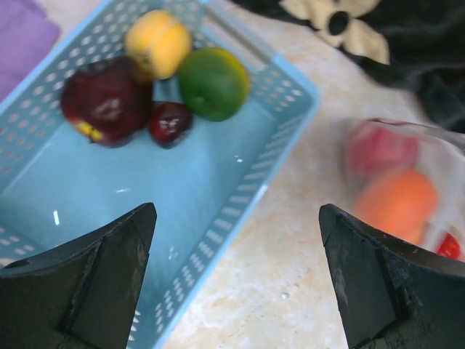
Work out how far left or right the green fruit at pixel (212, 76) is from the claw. 26 millimeters left
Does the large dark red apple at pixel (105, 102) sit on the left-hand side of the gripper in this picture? yes
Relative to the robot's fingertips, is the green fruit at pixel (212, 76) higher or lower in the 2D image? higher
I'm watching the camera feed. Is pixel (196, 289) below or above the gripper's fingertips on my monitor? below
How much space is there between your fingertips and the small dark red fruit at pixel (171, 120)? approximately 164 millimeters
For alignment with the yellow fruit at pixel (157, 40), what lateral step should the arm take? 81 millimeters left
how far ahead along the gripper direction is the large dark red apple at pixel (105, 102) approximately 123 millimeters
